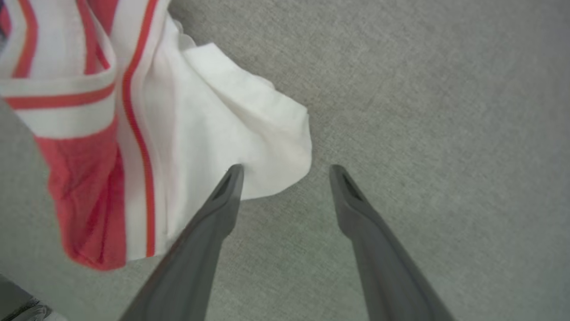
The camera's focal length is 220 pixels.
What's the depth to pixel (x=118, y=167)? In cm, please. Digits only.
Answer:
9.3
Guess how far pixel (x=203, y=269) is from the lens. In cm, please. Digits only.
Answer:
6.5
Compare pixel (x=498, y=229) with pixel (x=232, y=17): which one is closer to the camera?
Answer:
pixel (x=232, y=17)
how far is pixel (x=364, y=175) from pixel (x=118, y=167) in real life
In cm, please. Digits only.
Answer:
12.5
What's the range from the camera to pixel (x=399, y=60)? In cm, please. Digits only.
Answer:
12.5
